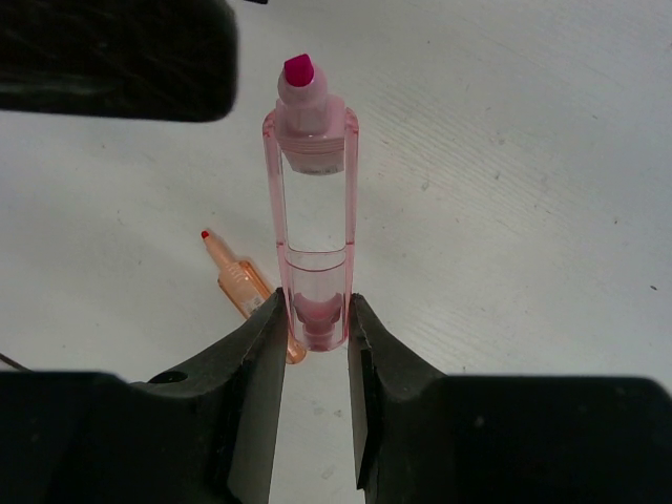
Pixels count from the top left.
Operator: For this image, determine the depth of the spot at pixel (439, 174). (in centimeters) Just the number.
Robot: 27.6
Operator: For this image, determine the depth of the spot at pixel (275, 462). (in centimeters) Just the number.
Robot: 32.7
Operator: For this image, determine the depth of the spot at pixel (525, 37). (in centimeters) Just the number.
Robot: 25.5
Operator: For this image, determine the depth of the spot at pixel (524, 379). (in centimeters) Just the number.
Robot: 3.4
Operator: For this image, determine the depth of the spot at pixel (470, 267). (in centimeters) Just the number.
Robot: 28.3
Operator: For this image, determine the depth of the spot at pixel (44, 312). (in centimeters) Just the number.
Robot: 33.1
